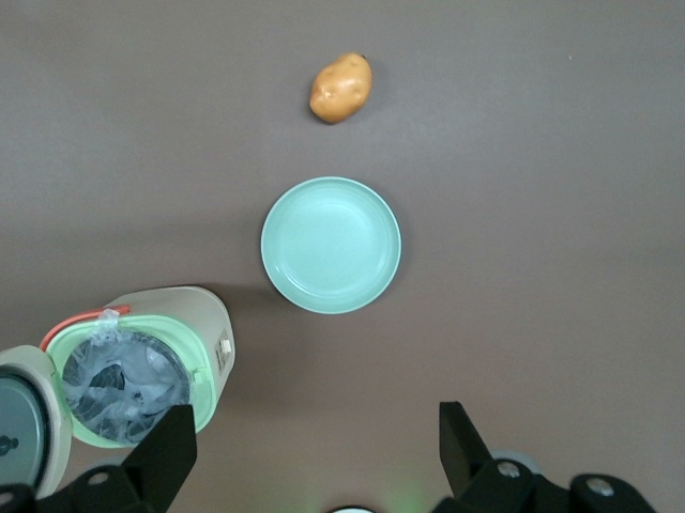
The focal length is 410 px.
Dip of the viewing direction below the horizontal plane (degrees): 78 deg
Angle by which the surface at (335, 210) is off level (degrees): 2 deg
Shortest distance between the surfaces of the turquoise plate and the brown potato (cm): 7 centimetres
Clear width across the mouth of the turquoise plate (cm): 19 centimetres
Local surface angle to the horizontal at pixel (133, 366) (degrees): 1 deg
